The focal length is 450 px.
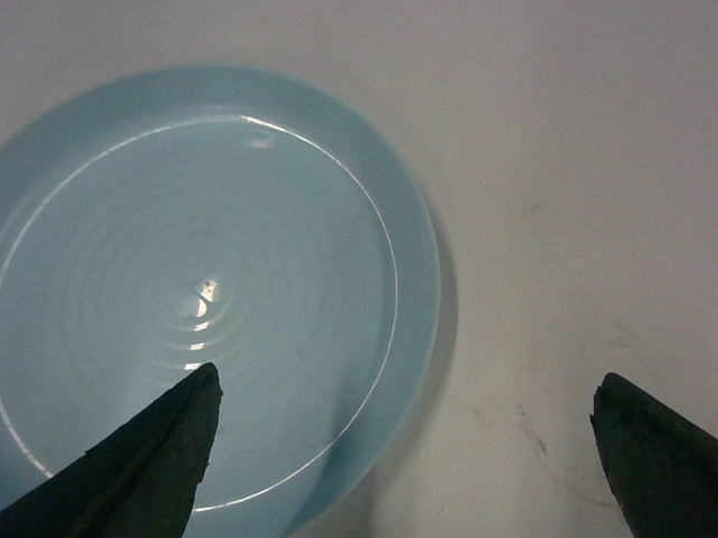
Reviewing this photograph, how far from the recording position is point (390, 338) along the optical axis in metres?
0.16

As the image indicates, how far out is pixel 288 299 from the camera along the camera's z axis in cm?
16.8

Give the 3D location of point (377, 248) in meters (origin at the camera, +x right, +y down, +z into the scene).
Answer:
(0.007, -0.008, 0.174)

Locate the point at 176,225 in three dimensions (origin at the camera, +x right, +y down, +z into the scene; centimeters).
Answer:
(-7.2, -1.7, 17.9)

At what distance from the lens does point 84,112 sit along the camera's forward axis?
0.20 metres

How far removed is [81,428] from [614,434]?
16.2 centimetres

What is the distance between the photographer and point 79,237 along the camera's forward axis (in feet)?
0.59

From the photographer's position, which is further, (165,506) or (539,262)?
(539,262)

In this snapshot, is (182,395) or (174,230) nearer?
(182,395)

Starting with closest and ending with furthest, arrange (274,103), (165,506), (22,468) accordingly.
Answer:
(165,506) → (22,468) → (274,103)

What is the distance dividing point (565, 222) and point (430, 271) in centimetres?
5.9

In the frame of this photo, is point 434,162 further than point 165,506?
Yes

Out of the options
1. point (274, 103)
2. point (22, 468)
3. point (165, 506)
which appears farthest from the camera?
point (274, 103)

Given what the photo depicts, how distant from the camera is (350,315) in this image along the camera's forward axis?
0.17 metres

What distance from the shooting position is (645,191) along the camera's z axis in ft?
0.60

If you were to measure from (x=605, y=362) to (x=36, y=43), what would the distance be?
0.914ft

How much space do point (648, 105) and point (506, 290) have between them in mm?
111

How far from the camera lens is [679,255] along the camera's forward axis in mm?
174

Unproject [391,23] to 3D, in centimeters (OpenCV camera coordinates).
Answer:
(1.5, -11.5, 21.3)

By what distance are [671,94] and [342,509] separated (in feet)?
0.72

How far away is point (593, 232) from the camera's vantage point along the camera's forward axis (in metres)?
0.18

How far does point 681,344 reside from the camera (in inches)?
6.42
